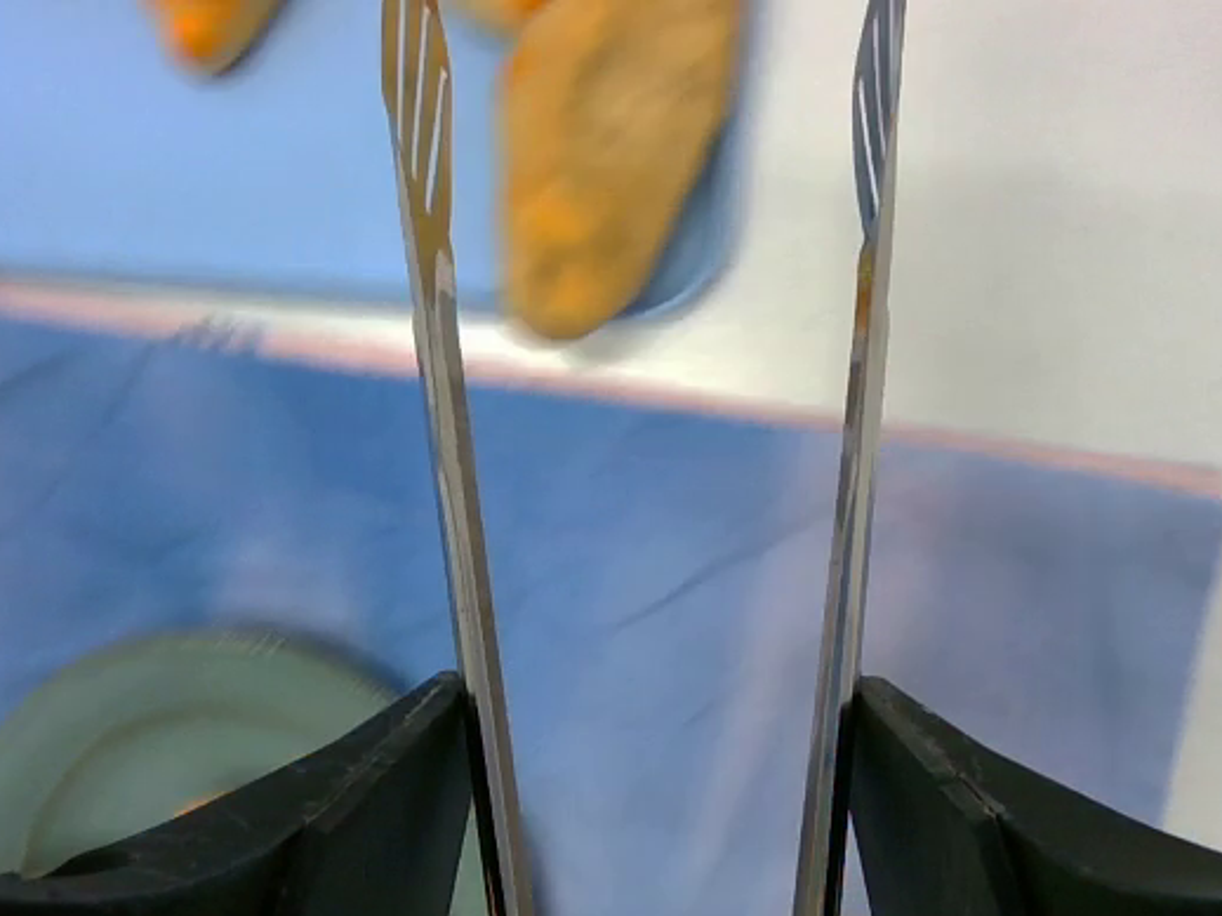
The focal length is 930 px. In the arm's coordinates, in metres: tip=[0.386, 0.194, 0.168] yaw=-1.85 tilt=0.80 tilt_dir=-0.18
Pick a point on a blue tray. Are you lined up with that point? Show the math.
Blue tray: pixel (69, 154)
Where the gripper would land if lowered vertically: (717, 594)
Offset right in the picture ~ -0.227 m
Offset up in the picture ~ 0.157 m
Picture right, in the arm's axes = (cos(yaw), sin(yaw)) = (cos(-1.85), sin(-1.85)) = (-0.276, -0.961)
Picture up, in the arm's axes = (-sin(yaw), cos(yaw)) = (0.961, -0.276)
Move = offset right * picture right + offset up * picture up = -0.227 * (-0.276, -0.961) + 0.157 * (0.961, -0.276) = (0.214, 0.175) m
Goal = tip + move = (0.386, 0.194) + (0.214, 0.175) = (0.600, 0.369) m
Distance to move = sqrt(0.214**2 + 0.175**2) = 0.276 m
Lined up (within 0.02 m)? 0.276 >= 0.02, so no
